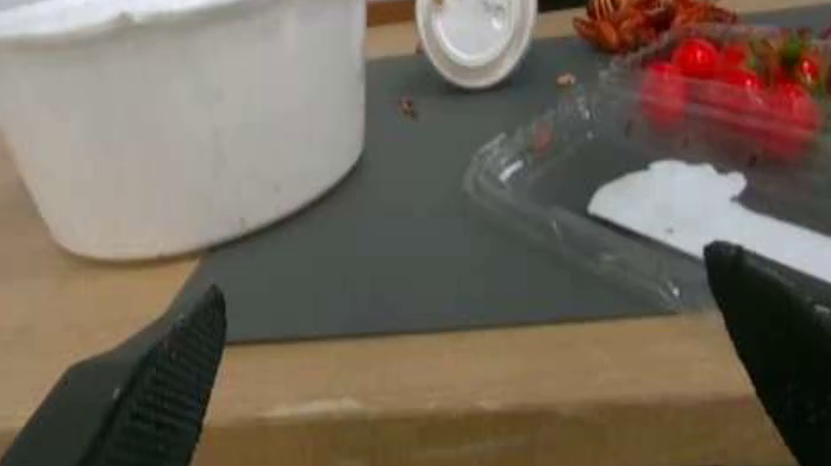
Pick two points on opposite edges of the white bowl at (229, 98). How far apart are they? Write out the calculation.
Real size ≈ 17.7 cm
Opposite edges: (10, 150), (364, 67)
Size in the image = √((364 − 10)² + (150 − 67)²) = 364 px
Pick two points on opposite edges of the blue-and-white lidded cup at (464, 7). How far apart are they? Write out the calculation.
Real size ≈ 8.8 cm
Opposite edges: (414, 7), (537, 7)
Size in the image = 537 − 414 = 123 px
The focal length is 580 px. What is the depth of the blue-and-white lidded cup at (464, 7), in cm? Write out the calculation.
Distance from the camera = focal length × real size / size in the image = 580 × 8.8 / 123 = 41.5 cm
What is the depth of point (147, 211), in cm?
26.6
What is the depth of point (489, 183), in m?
0.277
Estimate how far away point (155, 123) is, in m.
0.247
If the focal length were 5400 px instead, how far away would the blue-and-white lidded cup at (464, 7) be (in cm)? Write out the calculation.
Distance from the camera = focal length × real size / size in the image = 5400 × 8.8 / 123 = 386.3 cm
